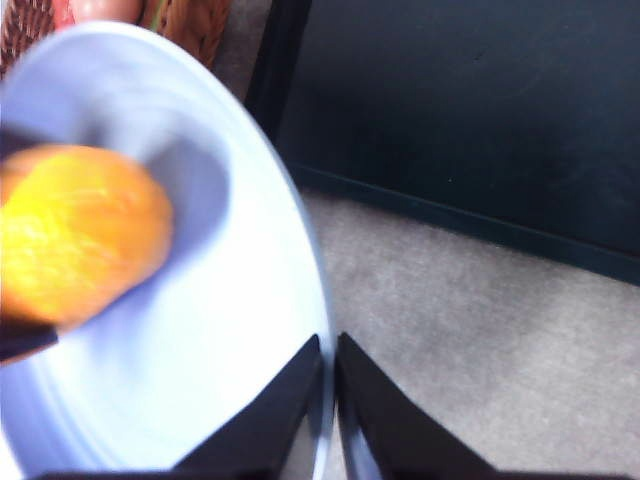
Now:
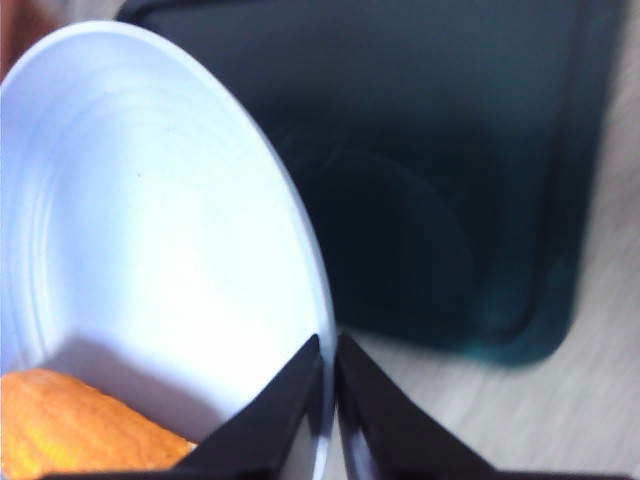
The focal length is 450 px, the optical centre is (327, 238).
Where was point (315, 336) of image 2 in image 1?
on the gripper
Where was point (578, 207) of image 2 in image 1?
out of view
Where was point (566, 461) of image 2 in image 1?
out of view
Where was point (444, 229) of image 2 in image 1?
out of view
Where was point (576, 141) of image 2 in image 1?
out of view
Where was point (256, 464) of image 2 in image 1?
on the gripper
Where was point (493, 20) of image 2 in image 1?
out of view
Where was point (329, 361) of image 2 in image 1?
on the gripper
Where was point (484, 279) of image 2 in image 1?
out of view
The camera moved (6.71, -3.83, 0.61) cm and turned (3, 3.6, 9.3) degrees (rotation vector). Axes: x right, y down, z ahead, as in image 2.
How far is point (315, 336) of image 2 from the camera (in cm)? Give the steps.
Match in image 1: it moves with the camera, so can't triangulate
Depth by eye: about 11.2 cm
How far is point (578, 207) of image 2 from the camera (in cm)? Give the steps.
Match in image 1: out of view, so can't triangulate
Depth by eye: about 16.3 cm
